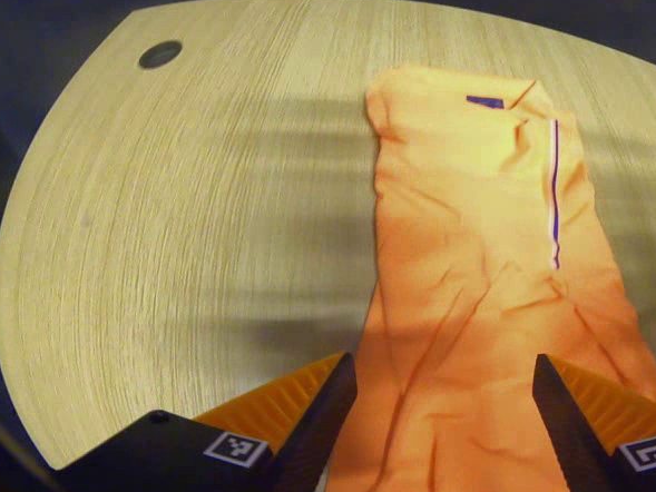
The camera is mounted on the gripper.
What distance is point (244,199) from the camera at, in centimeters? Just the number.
27.9

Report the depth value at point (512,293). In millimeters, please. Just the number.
232

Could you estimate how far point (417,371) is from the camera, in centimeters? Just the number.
22.1

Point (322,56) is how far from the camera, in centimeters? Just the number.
33.9

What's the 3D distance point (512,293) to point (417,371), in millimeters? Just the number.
95

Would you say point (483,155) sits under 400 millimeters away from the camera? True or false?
true

